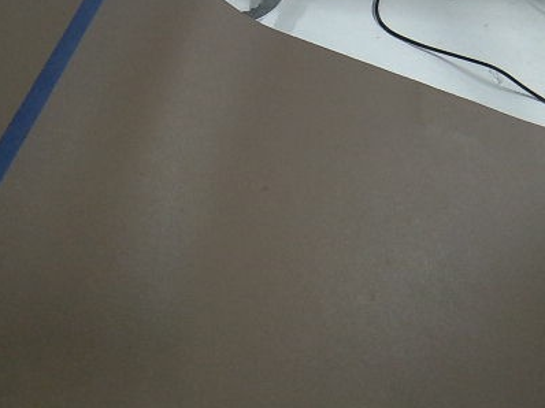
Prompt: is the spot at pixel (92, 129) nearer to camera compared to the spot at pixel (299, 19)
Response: yes

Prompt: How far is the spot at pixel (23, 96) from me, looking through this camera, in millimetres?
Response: 304 mm

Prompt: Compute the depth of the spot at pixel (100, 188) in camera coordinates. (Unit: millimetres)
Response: 291 mm

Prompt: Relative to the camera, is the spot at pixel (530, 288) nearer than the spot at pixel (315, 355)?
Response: no

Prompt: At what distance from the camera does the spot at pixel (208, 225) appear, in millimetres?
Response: 297 mm

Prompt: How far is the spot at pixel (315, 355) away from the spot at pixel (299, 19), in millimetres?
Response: 360 mm

